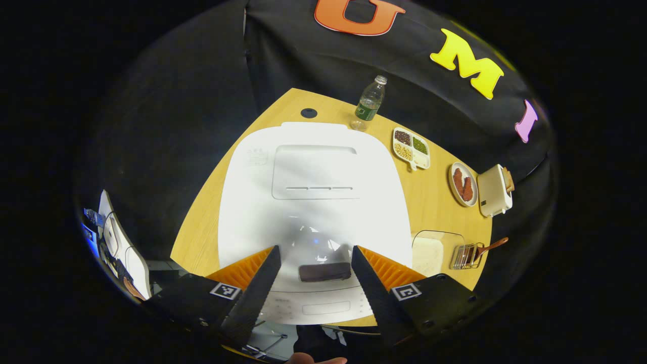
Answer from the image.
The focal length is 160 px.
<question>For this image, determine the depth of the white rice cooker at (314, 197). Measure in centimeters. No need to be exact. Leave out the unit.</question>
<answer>17</answer>
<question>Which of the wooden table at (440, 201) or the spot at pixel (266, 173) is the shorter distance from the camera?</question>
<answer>spot at pixel (266, 173)</answer>
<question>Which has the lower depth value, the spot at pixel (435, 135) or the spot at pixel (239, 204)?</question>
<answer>spot at pixel (239, 204)</answer>
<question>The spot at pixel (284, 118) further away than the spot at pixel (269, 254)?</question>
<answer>Yes</answer>
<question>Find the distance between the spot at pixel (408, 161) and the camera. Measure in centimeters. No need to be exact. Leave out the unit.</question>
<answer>42</answer>
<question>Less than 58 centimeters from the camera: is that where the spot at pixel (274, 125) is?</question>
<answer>Yes</answer>
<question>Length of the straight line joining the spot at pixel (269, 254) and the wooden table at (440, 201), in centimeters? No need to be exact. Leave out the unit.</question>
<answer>48</answer>
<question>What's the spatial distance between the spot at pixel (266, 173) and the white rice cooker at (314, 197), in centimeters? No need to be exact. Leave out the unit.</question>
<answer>6</answer>
